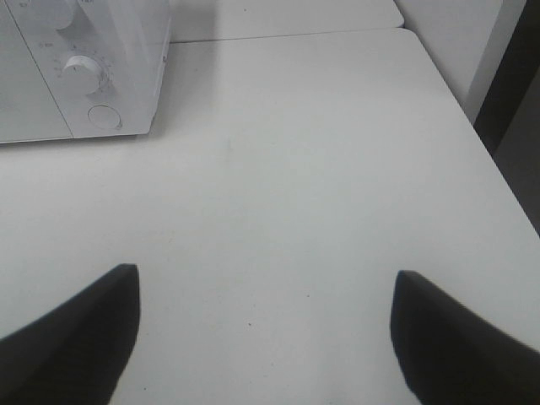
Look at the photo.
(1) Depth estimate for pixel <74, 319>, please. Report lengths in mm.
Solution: 84 millimeters
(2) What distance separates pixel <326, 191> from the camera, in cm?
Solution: 46.3 centimeters
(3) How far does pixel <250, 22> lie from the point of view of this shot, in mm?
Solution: 727 millimeters
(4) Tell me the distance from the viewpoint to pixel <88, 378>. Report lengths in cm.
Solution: 8.6 centimeters
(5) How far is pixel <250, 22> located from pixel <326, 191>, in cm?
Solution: 40.3 centimeters
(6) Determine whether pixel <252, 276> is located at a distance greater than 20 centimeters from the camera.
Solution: Yes
